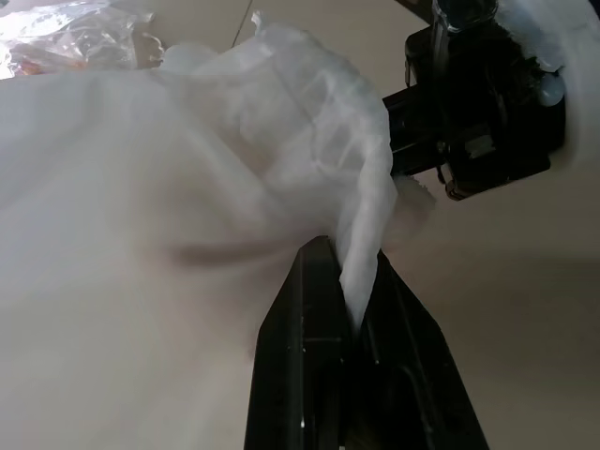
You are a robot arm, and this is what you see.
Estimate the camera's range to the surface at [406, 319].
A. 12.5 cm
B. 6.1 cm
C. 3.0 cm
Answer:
B
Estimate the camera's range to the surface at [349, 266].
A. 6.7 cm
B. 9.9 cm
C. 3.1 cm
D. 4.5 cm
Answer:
A
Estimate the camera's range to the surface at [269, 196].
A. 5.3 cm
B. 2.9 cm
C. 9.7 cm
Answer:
C
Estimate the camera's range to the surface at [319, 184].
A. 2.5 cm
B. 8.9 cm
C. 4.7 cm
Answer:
B
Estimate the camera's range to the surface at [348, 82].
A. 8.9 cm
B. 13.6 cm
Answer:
A
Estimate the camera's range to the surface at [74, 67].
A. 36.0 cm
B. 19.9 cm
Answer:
A
